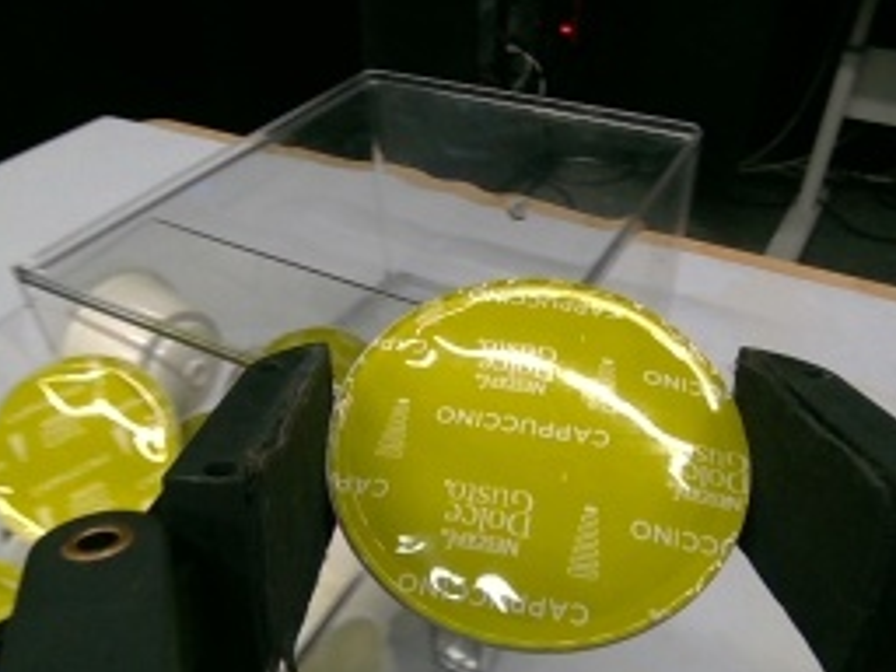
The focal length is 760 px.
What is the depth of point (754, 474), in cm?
9.3
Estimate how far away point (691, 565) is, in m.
0.089
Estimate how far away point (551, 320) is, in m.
0.097
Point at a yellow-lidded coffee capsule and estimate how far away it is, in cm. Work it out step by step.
Pixel: (537, 439)
Opposite edges: (330, 465), (747, 465)
Span in the image = 747 - 330 = 417 px
True span ≈ 5.1 cm
Distance = focal length * true span / span in the image = 760 * 5.1 / 417 = 9.3 cm
